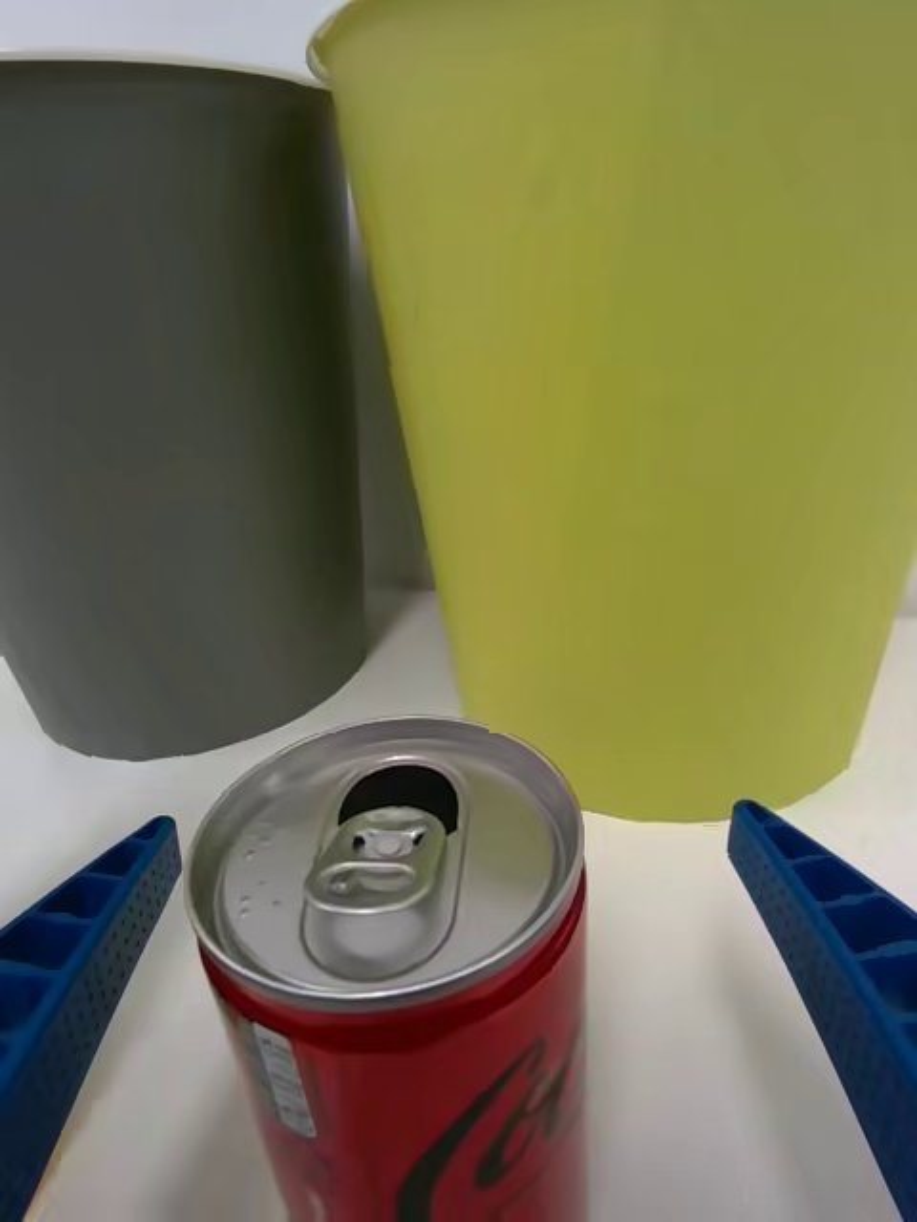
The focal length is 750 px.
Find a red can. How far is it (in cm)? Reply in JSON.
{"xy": [409, 955], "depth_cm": 8.4}
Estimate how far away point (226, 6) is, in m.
0.32
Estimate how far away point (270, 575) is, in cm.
28.9
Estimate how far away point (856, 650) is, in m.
0.23
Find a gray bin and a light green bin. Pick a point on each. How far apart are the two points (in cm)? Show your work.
Gray bin: at (182, 422), depth ≈ 24.5 cm
Light green bin: at (652, 403), depth ≈ 17.9 cm
Difference across the image ≈ 13.7 cm
Depth difference = 24.5 − 17.9 = 6.6 cm
Total distance = √(difference across the image² + depth difference²) = √(13.7² + 6.6²) = 15.2 cm
